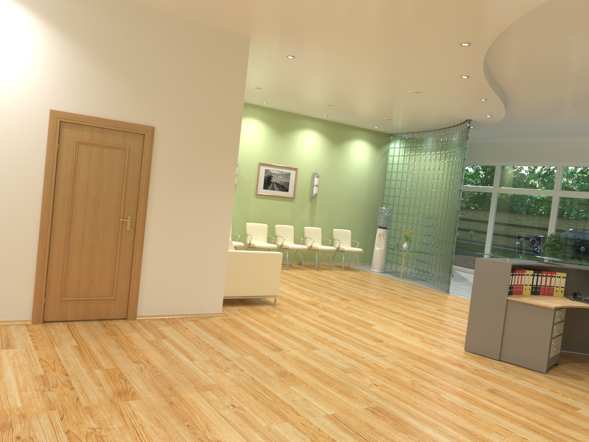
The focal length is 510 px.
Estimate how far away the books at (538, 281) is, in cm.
606.9
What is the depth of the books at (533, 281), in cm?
603.1
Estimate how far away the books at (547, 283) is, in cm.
610.9
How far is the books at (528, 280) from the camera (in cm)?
600.4
